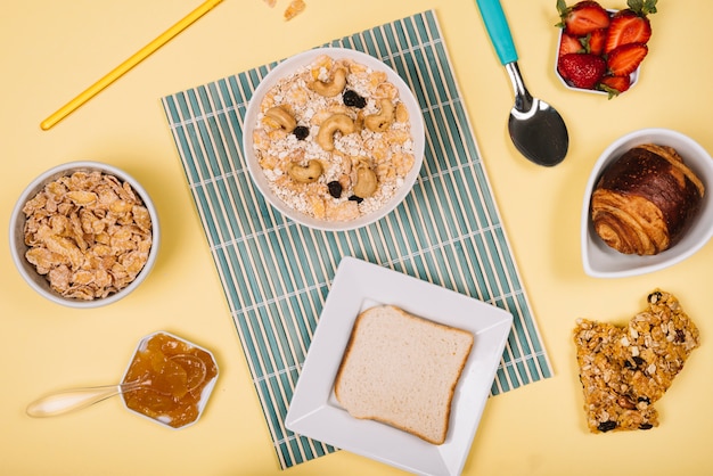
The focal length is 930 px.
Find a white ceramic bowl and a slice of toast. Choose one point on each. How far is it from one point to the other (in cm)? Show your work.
White ceramic bowl: at (288, 71), depth: about 82.9 cm
Slice of toast: at (402, 371), depth: about 86.5 cm
Difference across the image: about 29.3 cm
Depth difference = 86.5 - 82.9 = 3.6 cm
Distance = sqrt(difference across the image^2 + depth difference^2) = sqrt(29.3^2 + 3.6^2) = 29.5 cm
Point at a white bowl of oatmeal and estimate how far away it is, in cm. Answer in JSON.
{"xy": [334, 139], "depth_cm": 82.3}
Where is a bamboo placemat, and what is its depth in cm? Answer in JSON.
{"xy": [309, 256], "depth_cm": 87.0}
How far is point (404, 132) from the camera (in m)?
0.830
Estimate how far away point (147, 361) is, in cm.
85.8
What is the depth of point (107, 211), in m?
0.809
